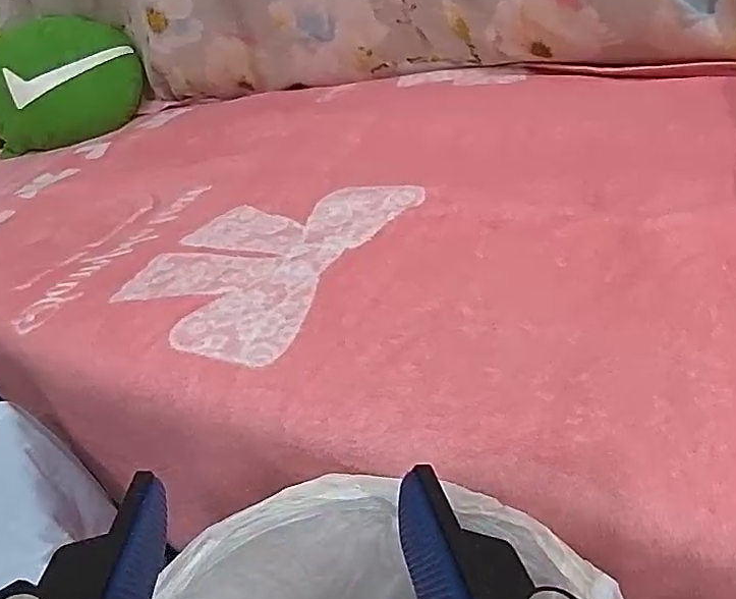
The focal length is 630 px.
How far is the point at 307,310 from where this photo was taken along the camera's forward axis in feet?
1.559

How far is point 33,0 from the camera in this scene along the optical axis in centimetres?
111.7

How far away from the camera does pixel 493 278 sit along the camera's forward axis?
0.461 meters

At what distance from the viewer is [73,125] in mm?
1135

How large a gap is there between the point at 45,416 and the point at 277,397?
342 mm

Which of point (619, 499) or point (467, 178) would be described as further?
point (467, 178)

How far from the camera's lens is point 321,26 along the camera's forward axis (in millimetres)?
962

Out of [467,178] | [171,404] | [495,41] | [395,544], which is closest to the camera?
[395,544]

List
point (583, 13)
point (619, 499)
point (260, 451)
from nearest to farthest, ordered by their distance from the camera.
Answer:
point (619, 499)
point (260, 451)
point (583, 13)

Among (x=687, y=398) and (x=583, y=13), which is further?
(x=583, y=13)

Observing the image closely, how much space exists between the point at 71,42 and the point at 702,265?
1217mm

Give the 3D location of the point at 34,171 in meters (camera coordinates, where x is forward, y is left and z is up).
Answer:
(1.004, 0.590, 0.239)

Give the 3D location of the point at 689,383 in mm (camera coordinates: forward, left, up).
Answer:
(334, -190, -46)

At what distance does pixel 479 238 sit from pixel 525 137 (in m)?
0.206

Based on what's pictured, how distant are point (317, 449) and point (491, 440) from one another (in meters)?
0.106

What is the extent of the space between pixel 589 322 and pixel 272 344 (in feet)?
0.724

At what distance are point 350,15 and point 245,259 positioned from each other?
0.553 m

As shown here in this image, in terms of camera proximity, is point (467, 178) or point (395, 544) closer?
point (395, 544)

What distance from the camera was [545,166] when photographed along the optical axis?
592 millimetres

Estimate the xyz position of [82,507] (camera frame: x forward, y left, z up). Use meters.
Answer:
(0.482, 0.242, -0.179)

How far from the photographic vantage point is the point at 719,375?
333mm

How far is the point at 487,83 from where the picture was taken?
0.832m

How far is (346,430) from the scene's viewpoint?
1.210 feet
